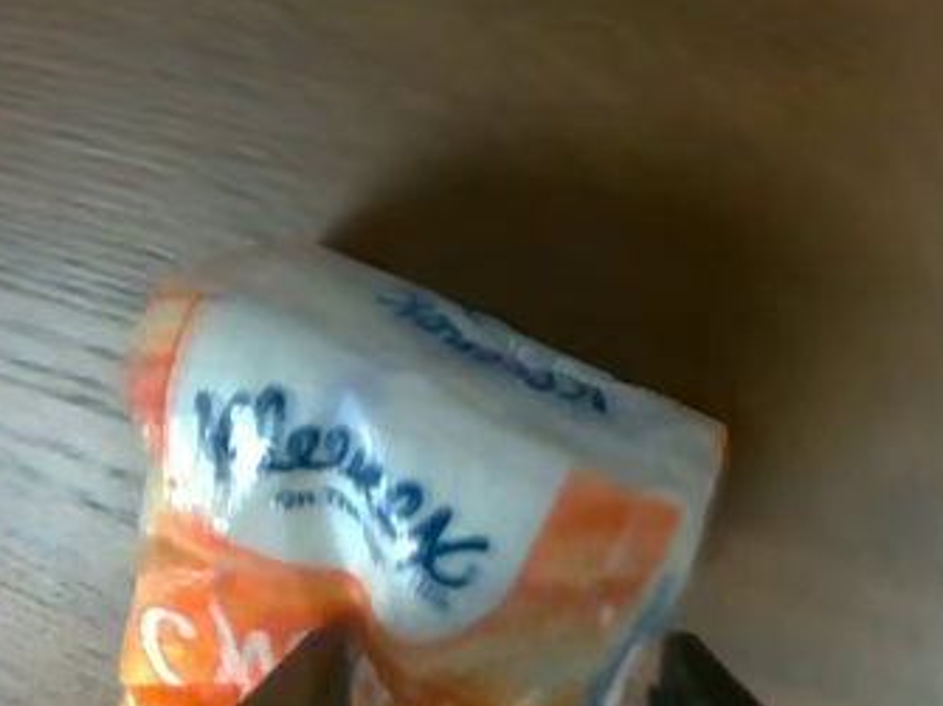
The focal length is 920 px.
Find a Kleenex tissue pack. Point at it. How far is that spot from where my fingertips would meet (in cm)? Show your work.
Where the fingertips would meet: at (496, 677), depth ≈ 9.5 cm
Kleenex tissue pack: at (409, 530), depth ≈ 7.8 cm
Forward = object depth - fingertip depth = 7.8 - 9.5 = -1.7 cm
Right of the fingertips ≈ -0.7 cm
Down from the fingertips ≈ -1.9 cm
Total distance = √(forward² + right² + down²) = √((-1.7)² + (-0.7)² + (-1.9)²) = 2.6 cm
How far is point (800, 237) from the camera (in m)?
0.088
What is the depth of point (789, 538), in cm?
9.9
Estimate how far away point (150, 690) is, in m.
0.093
